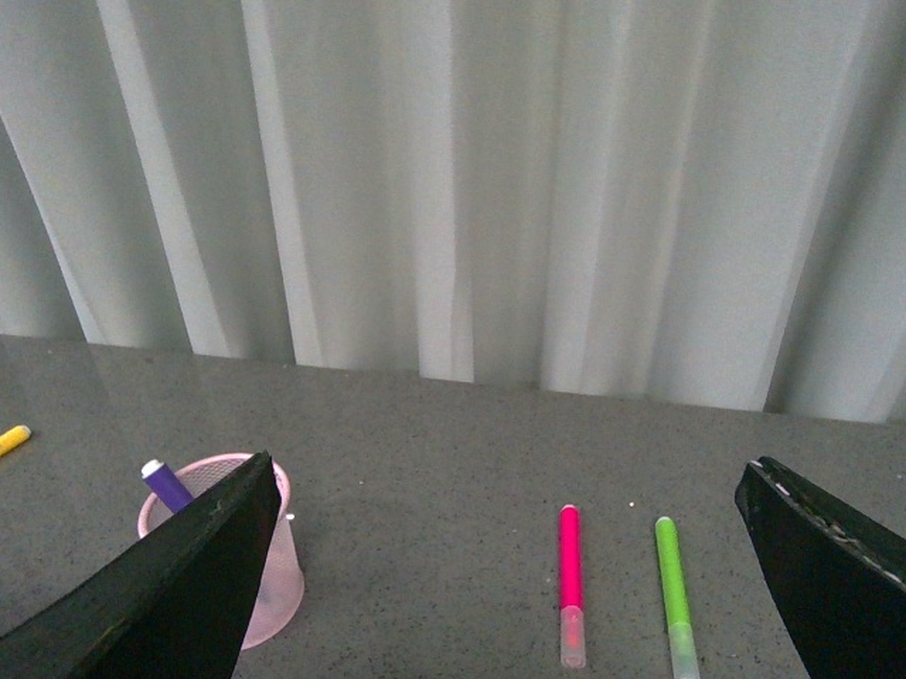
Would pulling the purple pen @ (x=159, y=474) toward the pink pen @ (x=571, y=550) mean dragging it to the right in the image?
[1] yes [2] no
[1]
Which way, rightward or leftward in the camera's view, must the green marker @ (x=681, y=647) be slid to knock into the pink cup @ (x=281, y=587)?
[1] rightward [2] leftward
[2]
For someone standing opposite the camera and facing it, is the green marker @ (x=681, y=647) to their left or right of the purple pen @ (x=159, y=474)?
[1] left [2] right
[1]
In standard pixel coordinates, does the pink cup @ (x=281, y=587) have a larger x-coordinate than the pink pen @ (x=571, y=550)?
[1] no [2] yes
[1]
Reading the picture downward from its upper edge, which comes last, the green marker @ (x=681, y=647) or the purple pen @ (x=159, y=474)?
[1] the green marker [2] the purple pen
[1]
